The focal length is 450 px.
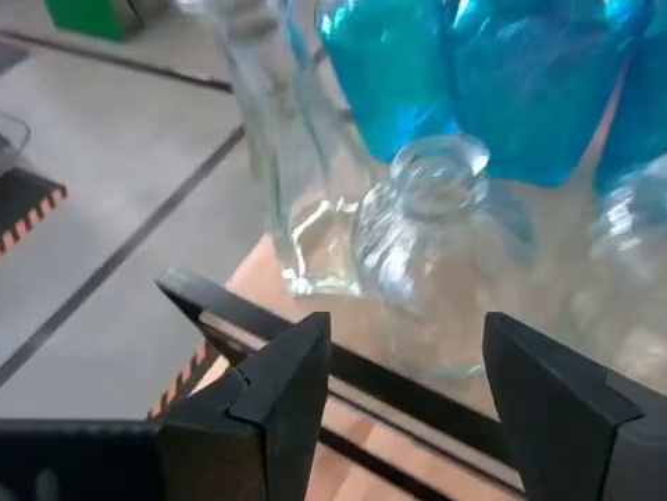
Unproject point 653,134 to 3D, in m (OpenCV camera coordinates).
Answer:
(0.120, -0.043, 0.157)

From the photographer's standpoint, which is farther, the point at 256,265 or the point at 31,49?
the point at 31,49

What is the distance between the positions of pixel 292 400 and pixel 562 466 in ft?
0.147

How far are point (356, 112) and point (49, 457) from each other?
0.211 meters

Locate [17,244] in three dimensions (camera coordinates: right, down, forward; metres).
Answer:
(-1.288, -0.025, 1.949)

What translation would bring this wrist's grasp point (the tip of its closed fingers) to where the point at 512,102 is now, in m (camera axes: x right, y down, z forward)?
(0.051, -0.079, 0.064)

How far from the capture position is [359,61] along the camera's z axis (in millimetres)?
197

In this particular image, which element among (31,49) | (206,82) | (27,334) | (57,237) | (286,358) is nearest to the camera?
(286,358)

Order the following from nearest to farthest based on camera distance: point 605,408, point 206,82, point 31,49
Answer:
point 605,408, point 206,82, point 31,49

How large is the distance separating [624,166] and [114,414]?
1466 millimetres

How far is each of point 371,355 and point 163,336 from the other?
1.415 meters

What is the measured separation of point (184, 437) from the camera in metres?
0.040

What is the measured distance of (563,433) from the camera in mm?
68

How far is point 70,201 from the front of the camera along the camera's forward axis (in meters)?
2.036

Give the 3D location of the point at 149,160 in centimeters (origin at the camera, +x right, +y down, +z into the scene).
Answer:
(-81.3, -39.9, 208.1)

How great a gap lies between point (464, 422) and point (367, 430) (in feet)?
0.640

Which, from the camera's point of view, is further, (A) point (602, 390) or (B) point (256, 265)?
(B) point (256, 265)

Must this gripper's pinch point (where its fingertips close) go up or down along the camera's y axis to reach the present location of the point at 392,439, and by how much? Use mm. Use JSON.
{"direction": "down", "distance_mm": 108}

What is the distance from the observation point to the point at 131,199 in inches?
76.18

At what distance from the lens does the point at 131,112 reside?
7.797ft

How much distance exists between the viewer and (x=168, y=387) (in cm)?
134.4

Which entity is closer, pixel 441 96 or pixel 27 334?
pixel 441 96

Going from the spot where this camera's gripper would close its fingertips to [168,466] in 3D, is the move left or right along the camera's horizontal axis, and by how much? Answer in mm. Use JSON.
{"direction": "left", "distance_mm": 33}

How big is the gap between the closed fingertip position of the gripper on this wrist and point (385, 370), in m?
0.041

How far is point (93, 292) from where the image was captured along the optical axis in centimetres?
165.9

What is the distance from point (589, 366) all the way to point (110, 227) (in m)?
2.013

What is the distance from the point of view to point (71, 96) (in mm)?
2625
